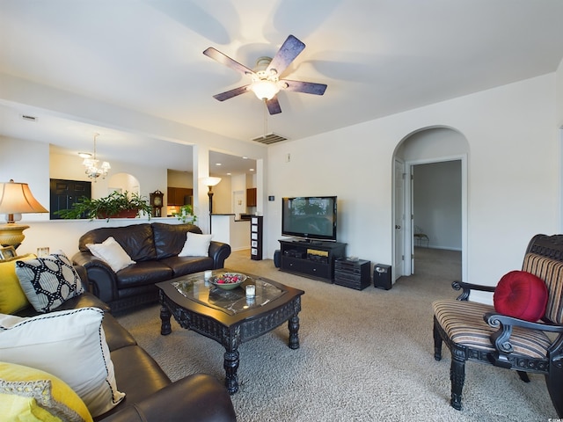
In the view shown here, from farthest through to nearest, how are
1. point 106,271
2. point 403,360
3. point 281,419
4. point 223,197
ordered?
1. point 223,197
2. point 106,271
3. point 403,360
4. point 281,419

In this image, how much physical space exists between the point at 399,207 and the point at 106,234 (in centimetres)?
446

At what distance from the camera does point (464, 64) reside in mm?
2383

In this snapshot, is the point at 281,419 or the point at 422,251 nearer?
the point at 281,419

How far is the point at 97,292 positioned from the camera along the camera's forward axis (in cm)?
241

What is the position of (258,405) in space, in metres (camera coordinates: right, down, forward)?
(-0.14, 1.18, 1.44)

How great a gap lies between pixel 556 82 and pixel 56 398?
4302 millimetres

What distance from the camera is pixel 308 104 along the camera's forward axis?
323cm

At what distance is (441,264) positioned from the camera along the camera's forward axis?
5.05m

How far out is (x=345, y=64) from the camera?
7.72 feet

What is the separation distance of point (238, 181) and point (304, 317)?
7.24 meters

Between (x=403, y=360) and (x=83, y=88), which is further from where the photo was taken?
(x=83, y=88)

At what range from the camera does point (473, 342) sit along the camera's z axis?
1.40m

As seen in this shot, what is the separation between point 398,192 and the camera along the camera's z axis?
13.2 feet

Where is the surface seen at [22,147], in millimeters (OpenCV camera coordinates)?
(-4957, -1220, 4551)

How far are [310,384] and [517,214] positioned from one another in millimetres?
2997

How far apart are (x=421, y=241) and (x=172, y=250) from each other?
22.8 ft

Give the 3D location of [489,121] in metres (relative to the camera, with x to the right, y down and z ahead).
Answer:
(2.54, -1.09, 2.90)

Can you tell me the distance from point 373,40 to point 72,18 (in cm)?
240

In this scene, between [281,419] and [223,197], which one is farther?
[223,197]

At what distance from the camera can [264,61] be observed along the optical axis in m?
2.19

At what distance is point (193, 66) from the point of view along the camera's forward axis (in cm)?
237

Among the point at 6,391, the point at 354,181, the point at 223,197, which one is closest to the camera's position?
the point at 6,391
